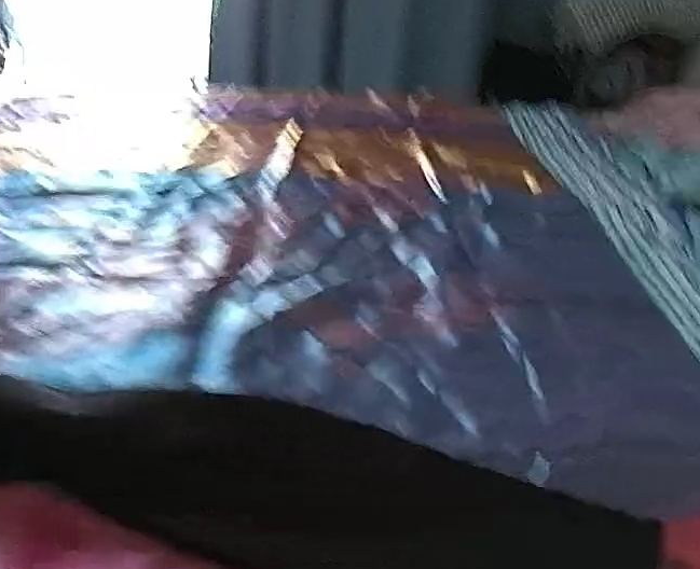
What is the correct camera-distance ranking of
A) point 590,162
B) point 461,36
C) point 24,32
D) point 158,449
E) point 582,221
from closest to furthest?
point 158,449 → point 582,221 → point 590,162 → point 461,36 → point 24,32

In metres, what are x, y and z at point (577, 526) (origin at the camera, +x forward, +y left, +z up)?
(0.337, -0.128, -0.132)

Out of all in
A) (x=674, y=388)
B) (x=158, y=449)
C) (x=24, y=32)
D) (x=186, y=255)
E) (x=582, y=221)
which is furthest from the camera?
(x=24, y=32)

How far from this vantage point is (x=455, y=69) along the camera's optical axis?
2202mm

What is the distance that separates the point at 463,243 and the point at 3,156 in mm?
841

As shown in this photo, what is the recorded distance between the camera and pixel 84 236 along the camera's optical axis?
0.715 metres

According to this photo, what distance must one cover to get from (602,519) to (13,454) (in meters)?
0.353

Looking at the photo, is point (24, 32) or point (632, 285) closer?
point (632, 285)

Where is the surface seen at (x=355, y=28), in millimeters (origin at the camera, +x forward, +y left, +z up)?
(2253, -12, 925)

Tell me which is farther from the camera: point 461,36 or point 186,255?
point 461,36

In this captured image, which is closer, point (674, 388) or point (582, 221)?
point (674, 388)

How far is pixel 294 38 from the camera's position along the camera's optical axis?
2.309 m

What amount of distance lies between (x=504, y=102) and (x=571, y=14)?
409 millimetres

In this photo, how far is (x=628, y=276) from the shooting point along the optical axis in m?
0.714

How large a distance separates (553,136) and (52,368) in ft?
3.952

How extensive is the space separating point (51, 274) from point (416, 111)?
41.71 inches

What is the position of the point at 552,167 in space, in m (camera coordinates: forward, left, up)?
(1.149, -0.359, 0.221)

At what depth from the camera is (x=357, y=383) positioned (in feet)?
1.568

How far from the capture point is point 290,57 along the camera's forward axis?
2.338 meters

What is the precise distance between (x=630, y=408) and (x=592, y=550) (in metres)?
0.175

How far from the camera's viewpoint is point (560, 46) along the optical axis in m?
2.243

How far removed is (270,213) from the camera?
81.2 cm

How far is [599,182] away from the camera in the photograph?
1.067 m
